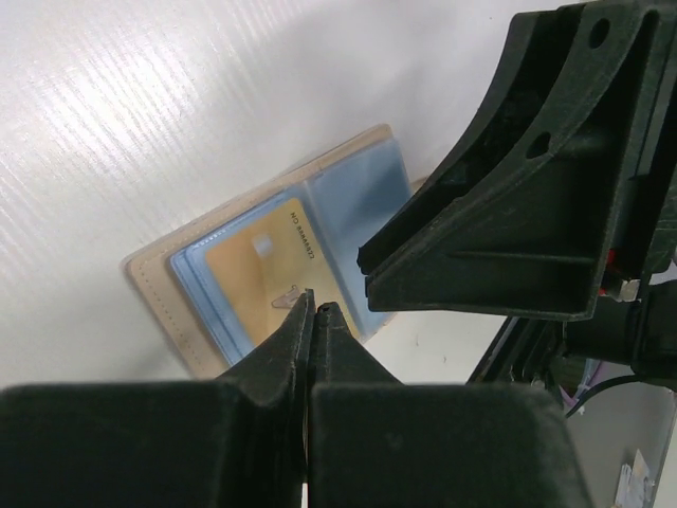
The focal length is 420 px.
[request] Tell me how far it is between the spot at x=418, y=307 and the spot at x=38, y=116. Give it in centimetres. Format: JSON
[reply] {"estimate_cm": 14.8}
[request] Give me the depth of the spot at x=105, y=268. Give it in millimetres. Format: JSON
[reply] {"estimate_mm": 150}
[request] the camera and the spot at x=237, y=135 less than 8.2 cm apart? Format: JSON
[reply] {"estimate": false}
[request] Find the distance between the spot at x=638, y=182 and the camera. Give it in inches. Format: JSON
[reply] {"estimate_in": 5.2}
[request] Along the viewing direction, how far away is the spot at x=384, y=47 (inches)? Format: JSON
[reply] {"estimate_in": 9.5}
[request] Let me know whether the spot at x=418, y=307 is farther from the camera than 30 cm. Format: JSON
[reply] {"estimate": false}
